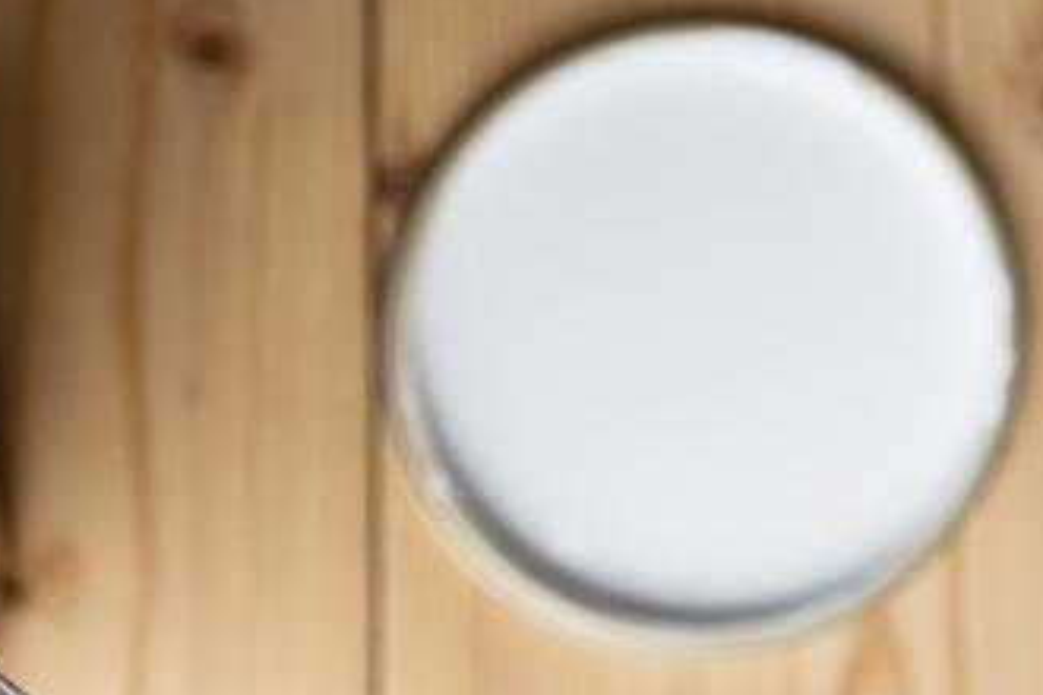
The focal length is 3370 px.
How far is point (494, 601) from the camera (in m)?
0.504
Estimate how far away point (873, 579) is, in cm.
50.0
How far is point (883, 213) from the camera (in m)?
0.505
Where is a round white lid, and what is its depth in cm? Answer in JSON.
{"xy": [700, 333], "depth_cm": 50.5}
